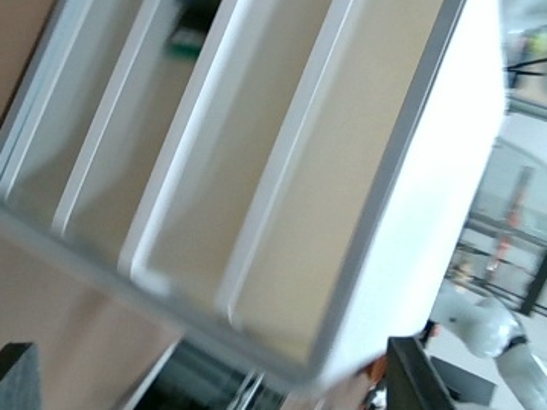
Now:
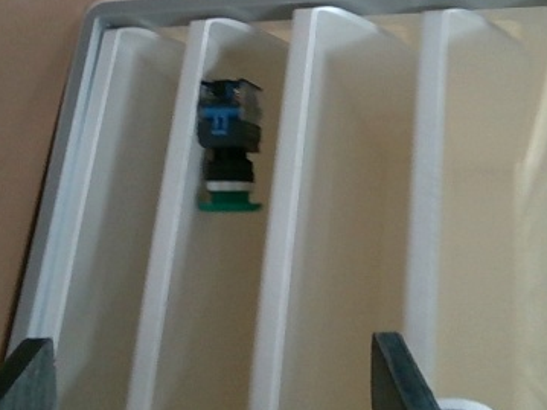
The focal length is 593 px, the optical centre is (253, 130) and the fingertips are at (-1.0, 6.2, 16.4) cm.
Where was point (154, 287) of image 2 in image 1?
[108, 105]
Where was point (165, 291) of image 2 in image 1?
[115, 110]
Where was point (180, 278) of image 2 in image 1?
[131, 104]
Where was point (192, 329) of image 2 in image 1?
[131, 144]
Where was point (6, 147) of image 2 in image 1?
out of view
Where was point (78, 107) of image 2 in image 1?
out of view
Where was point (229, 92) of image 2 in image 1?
out of view
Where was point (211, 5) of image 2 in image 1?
out of view
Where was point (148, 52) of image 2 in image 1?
out of view
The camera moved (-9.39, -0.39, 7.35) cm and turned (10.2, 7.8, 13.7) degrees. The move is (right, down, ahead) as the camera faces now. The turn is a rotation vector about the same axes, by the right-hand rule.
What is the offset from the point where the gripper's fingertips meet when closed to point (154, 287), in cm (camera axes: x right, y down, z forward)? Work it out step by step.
Match in image 1: (108, 105)
Lens distortion: small
Corrected for the turn = (108, 105) rotated by (-10.2, -7.8, -13.7) degrees = (28, 259)
Shift in x = 28 - 154 = -126 px
Pixels from centre = 28 - 253 = -225 px
Depth = (focal length * move right - pixels from centre * move ahead) / shift = (593 * (-9.39) - (-225) * 7.35) / (-126) = (-5568.27 - (-1653.75)) / (-126) = -3914.52 / (-126) = 31.1 cm
Right of the camera = (x - centre x) * depth / focal length = (154 - 253) * 31.1 / 593 = -5.2 cm
Down from the camera = (y - centre y) * depth / focal length = (287 - 130) * 31.1 / 593 = 8.2 cm
From the fingertips = (right, down, depth) - fingertips = (-5.2, 8.2, 31.1) - (-1.0, 6.2, 16.4) = (-4.2, 2.0, 14.7) cm
Is that point where the fingertips would close? no
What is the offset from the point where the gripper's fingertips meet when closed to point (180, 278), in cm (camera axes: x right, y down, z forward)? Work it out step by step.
Match in image 1: (131, 104)
Lens distortion: small
Corrected for the turn = (131, 104) rotated by (-10.2, -7.8, -13.7) degrees = (52, 252)
Shift in x = 52 - 180 = -128 px
Pixels from centre = 52 - 253 = -201 px
Depth = (focal length * move right - pixels from centre * move ahead) / shift = (593 * (-9.39) - (-201) * 7.35) / (-128) = (-5568.27 - (-1477.35)) / (-128) = -4090.92 / (-128) = 32.0 cm
Right of the camera = (x - centre x) * depth / focal length = (180 - 253) * 32.0 / 593 = -3.9 cm
Down from the camera = (y - centre y) * depth / focal length = (278 - 130) * 32.0 / 593 = 8.0 cm
From the fingertips = (right, down, depth) - fingertips = (-3.9, 8.0, 32.0) - (-1.0, 6.2, 16.4) = (-2.9, 1.8, 15.6) cm
Is that point where the fingertips would close? no
